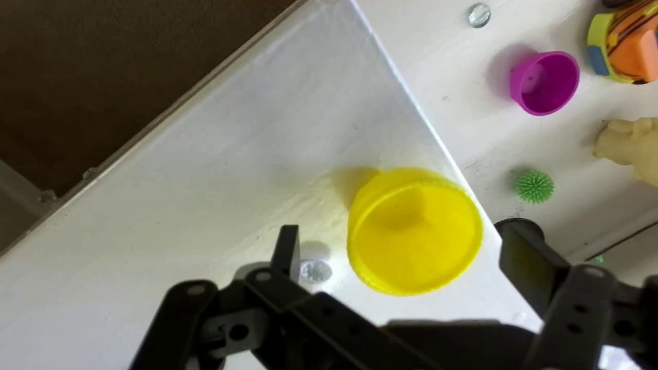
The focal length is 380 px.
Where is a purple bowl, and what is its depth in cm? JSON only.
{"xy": [545, 80], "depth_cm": 38.9}
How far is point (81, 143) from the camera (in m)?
1.32
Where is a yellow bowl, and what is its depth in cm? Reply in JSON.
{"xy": [414, 225], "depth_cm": 16.9}
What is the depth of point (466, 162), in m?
0.43
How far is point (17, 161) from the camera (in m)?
1.33
